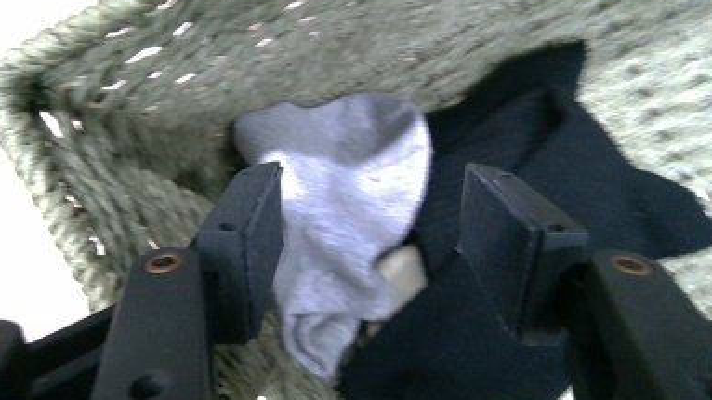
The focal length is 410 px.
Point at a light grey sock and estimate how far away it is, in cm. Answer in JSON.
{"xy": [350, 146], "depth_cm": 16.1}
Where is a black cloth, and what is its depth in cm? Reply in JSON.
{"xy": [443, 367], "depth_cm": 15.4}
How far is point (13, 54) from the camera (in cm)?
7.4
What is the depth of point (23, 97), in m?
0.078
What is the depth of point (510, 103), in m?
0.165
